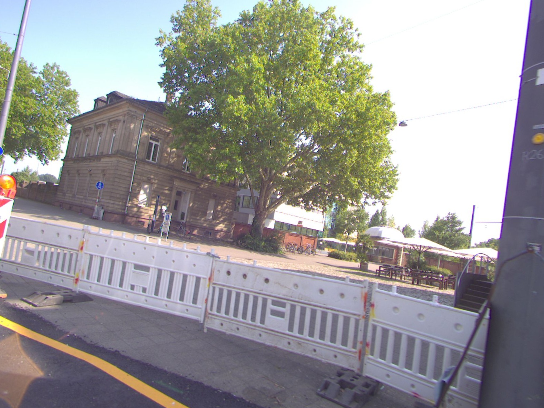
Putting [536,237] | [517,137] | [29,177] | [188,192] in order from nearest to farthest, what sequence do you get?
[536,237] < [517,137] < [188,192] < [29,177]

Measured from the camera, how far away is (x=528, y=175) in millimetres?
2427

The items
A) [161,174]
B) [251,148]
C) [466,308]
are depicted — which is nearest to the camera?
[466,308]

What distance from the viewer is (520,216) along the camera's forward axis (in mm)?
2396

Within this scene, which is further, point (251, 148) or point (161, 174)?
point (161, 174)

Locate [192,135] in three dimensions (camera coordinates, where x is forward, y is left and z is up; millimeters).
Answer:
(27066, 6388, 5286)

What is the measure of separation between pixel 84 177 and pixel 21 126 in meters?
10.8

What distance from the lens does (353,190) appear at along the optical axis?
1191 inches

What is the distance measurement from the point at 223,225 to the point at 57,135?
86.6ft

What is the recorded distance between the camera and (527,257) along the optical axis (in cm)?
231

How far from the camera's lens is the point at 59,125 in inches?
1736

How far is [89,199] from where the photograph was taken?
30458 mm

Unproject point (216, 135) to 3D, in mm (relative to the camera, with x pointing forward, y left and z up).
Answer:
(23030, 3807, 4485)

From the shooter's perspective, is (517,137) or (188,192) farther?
(188,192)

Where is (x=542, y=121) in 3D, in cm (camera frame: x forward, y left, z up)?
(242, -193, 56)

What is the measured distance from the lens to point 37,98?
123ft

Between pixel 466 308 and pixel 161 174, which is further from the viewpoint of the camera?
pixel 161 174

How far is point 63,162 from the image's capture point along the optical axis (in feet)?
125

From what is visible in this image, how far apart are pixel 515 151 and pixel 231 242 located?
89.1 feet

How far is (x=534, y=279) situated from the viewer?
226cm

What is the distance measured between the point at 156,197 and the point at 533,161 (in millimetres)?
30037

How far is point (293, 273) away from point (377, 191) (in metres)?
16.1

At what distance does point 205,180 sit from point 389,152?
17.4 m
